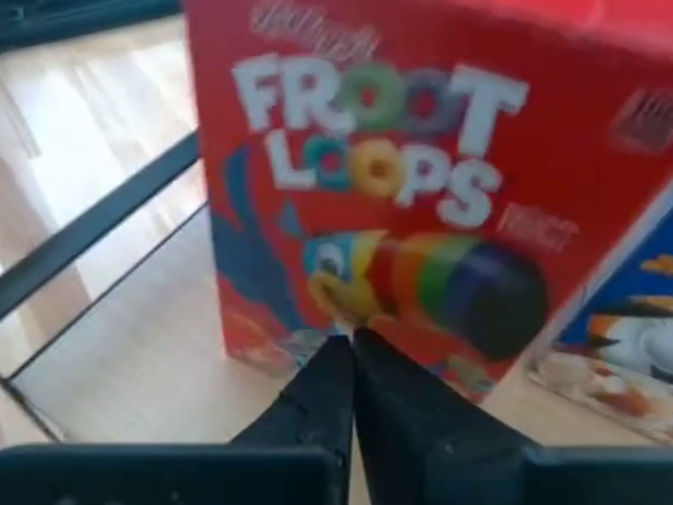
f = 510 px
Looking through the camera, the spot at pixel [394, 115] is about 0.067 m away.
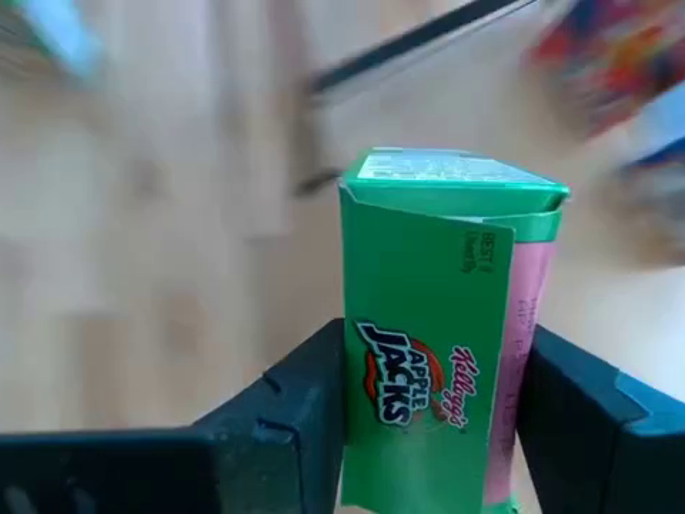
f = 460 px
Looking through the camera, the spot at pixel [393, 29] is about 0.457 m away.
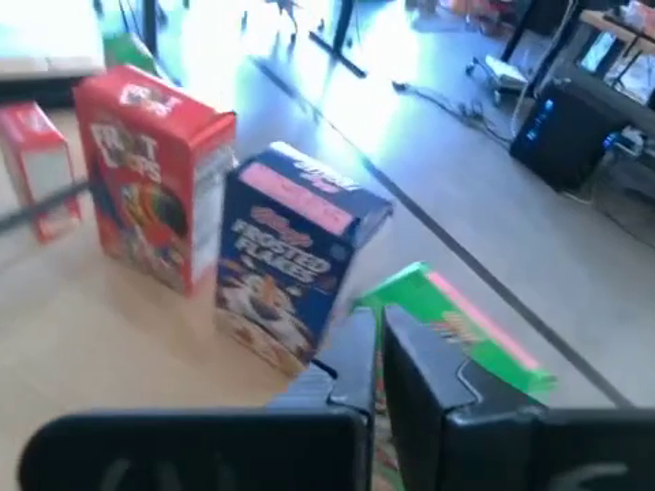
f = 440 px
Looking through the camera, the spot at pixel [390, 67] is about 3.455 m away.
